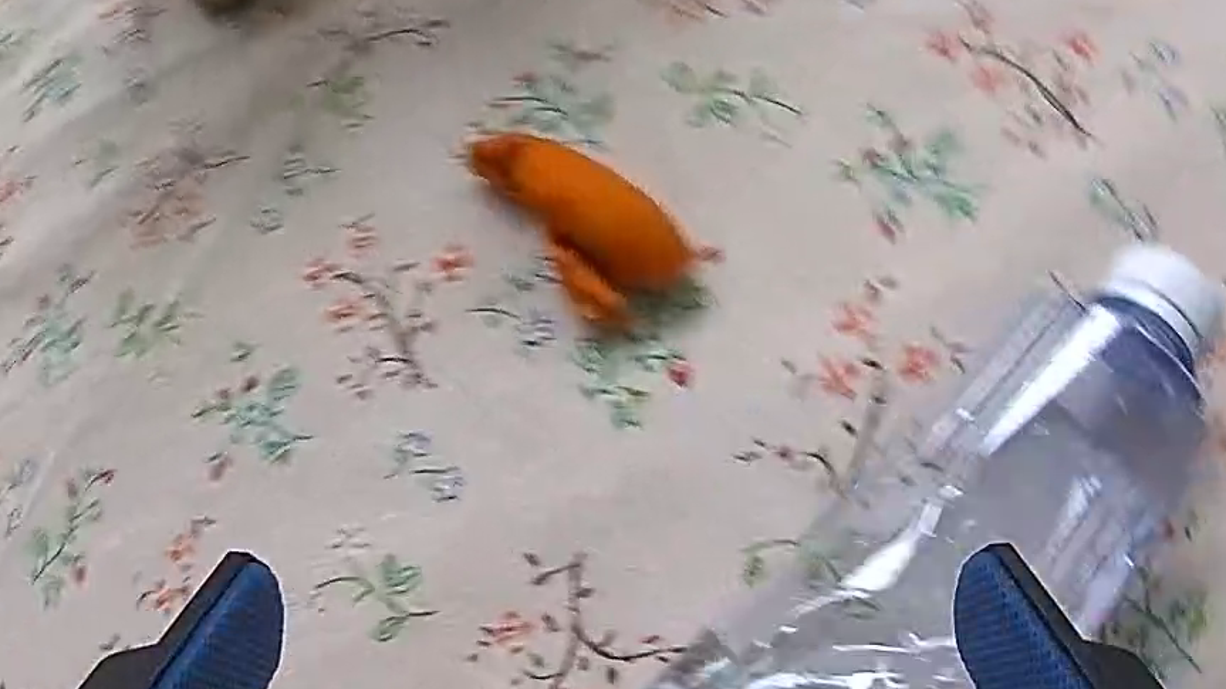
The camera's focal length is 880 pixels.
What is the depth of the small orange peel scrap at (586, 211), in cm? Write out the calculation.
Physical size ≈ 5.5 cm
Endpoints: (526, 131), (651, 299)
Size in pixels = √((651 - 526)² + (299 - 131)²) = 209 px
Distance = focal length · physical size / size in pixels = 880 · 5.5 / 209 = 23.2 cm
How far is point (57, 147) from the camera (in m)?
0.303
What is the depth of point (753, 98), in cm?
24.3
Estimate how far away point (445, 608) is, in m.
0.208
